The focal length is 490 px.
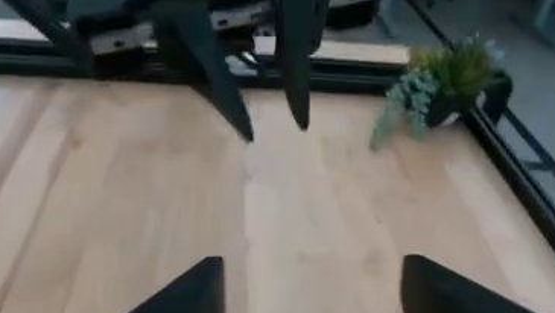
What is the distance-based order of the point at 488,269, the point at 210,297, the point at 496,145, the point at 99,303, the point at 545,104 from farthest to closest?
the point at 545,104
the point at 496,145
the point at 488,269
the point at 99,303
the point at 210,297

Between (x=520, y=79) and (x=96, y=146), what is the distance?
2794 mm

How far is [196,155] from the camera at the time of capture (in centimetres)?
53.1

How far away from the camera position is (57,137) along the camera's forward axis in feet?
1.730

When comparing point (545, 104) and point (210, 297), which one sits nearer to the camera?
point (210, 297)

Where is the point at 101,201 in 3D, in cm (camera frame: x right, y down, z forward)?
(-16.6, 4.2, 45.6)

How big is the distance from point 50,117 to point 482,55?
49.9 cm

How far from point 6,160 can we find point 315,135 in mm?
335

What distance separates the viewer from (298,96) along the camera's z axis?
0.267 metres

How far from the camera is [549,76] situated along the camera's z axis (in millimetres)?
2893

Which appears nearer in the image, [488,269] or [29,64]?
[488,269]

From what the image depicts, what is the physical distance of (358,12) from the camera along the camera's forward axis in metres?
0.329

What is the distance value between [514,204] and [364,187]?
16.2 centimetres

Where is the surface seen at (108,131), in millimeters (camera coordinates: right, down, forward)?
(-190, -28, 549)

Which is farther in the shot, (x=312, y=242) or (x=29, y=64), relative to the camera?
(x=29, y=64)

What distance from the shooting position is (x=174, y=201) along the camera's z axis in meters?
0.468

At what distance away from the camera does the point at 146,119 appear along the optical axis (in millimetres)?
578

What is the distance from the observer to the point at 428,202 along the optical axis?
511 millimetres

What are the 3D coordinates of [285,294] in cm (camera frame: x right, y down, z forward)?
(0.6, 11.2, 39.3)

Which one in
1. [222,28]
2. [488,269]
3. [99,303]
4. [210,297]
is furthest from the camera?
[488,269]

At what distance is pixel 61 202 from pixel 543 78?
300.1 centimetres

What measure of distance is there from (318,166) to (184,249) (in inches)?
7.42

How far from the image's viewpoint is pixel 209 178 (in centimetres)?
50.2
